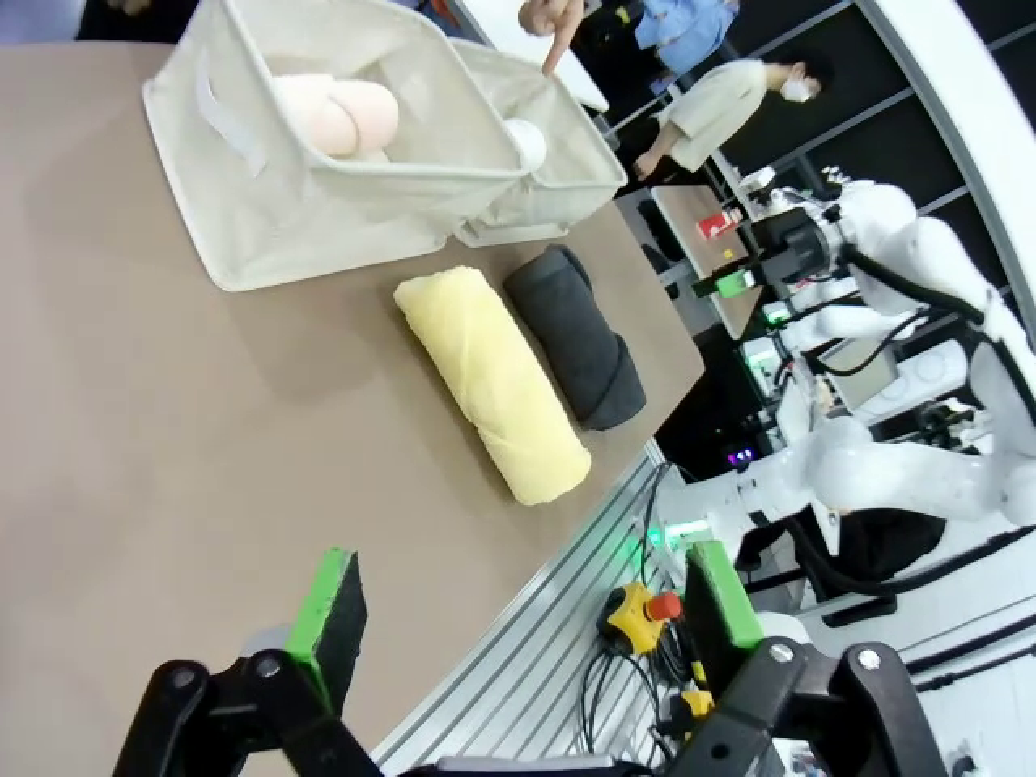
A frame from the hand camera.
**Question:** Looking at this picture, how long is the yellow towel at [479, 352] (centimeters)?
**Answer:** Probably 21.1cm.

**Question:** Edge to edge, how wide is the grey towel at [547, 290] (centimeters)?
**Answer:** Maybe 7.5cm.

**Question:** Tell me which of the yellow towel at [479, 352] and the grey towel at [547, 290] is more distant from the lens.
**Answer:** That would be the grey towel.

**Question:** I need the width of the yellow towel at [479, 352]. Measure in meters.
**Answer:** Close to 0.077m.

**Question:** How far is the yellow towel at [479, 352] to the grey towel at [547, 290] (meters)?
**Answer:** Around 0.173m, point to point.

